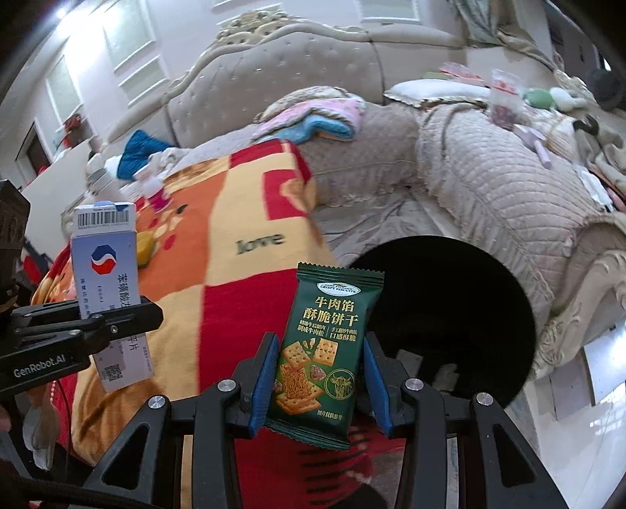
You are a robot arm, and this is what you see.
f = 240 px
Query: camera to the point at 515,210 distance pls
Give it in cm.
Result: Approximately 45.0 cm.
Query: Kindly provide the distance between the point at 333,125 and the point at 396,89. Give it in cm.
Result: Approximately 78.2 cm.
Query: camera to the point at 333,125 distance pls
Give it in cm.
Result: Approximately 81.8 cm.
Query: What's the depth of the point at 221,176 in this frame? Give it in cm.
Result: Approximately 44.7 cm.
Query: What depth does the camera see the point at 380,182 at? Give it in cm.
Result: Approximately 107.0 cm.
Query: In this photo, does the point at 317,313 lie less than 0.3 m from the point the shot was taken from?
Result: Yes.
